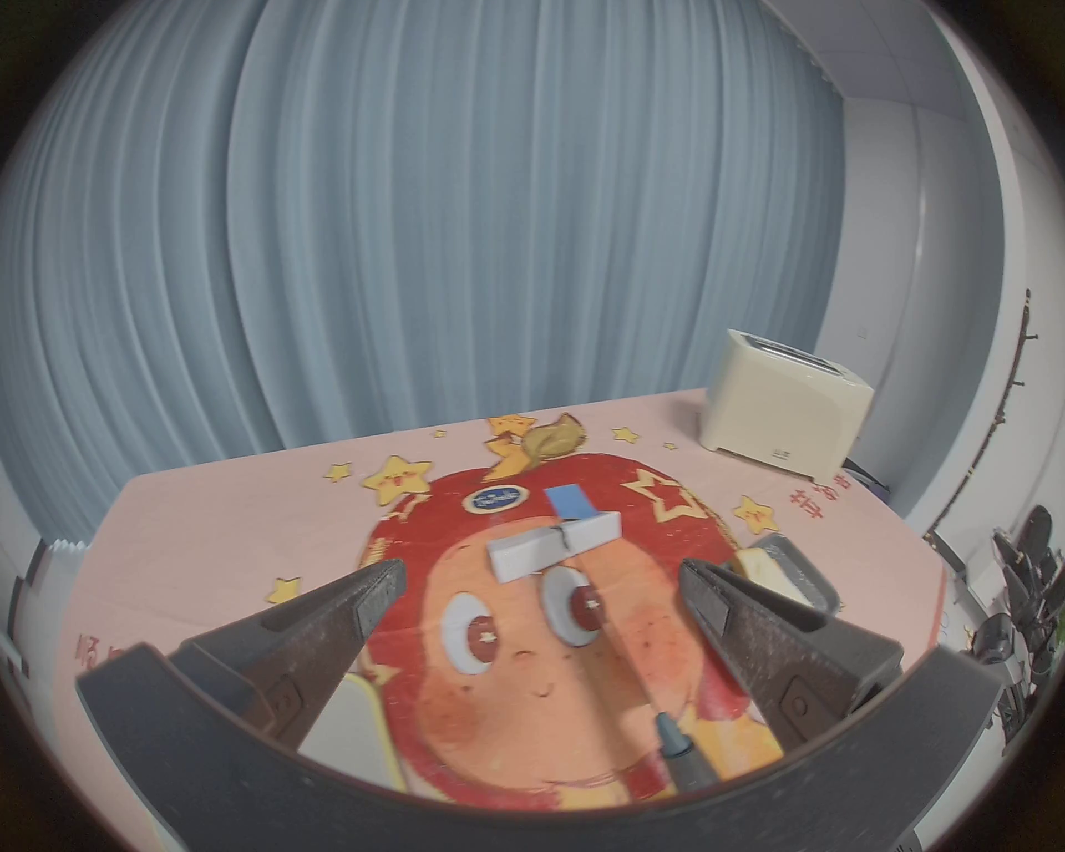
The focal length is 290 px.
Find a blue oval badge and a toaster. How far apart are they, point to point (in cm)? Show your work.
Blue oval badge: at (497, 498), depth: about 29.5 cm
Toaster: at (782, 406), depth: about 30.5 cm
Offset in the image plane: about 37.7 cm
Depth offset = 30.5 - 29.5 = 1.0 cm
Distance = sqrt(offset in the image plane^2 + depth offset^2) = sqrt(37.7^2 + 1.0^2) = 37.7 cm
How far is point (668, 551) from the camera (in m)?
0.243
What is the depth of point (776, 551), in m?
0.228
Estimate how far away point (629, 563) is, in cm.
23.3
